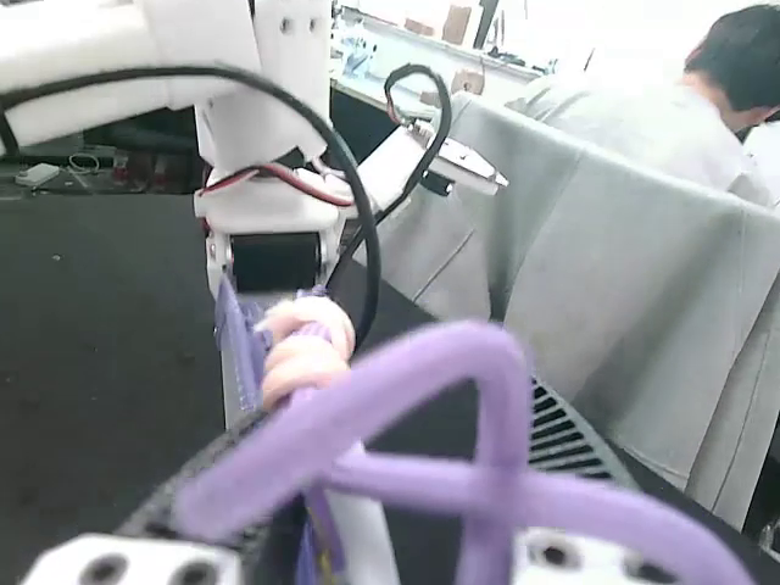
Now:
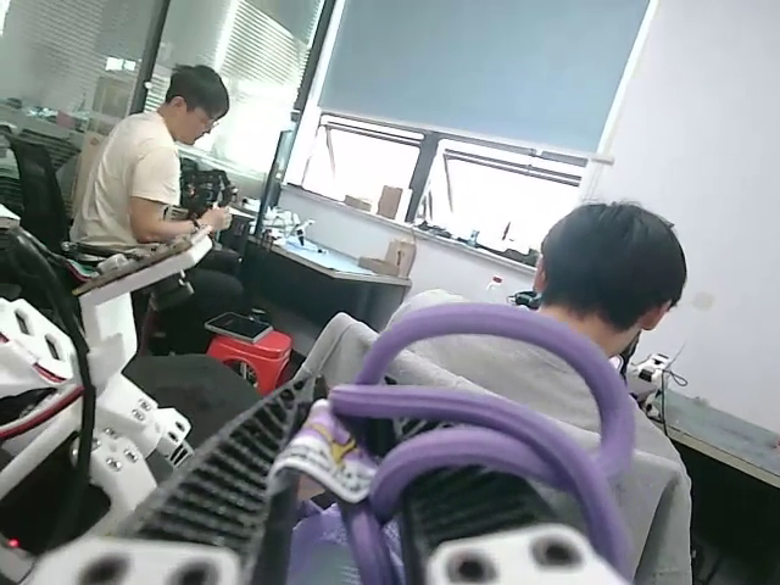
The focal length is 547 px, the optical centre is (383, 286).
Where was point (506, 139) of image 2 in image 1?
out of view
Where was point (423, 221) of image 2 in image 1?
[493, 47]
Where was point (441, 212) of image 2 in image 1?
[514, 36]
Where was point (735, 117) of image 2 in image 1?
out of view
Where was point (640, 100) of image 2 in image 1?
out of view
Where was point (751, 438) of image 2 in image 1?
out of view
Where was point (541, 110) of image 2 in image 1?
out of view
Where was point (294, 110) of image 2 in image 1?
out of view
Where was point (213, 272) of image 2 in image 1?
hidden
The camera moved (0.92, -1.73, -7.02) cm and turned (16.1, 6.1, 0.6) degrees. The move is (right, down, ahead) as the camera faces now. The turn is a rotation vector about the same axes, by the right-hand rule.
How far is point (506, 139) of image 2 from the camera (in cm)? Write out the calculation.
In image 1: out of view, so can't triangulate
Depth ≈ 277.7 cm
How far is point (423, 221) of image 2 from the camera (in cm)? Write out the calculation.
In image 1: (493, 47)
Lens distortion: small
Corrected for the turn = (493, 47) rotated by (-16.1, -6.1, -0.6) degrees = (426, 215)
Disparity in y = 215 − 221 = -6 px, too small to triangulate
Depth ≈ 312.5 cm
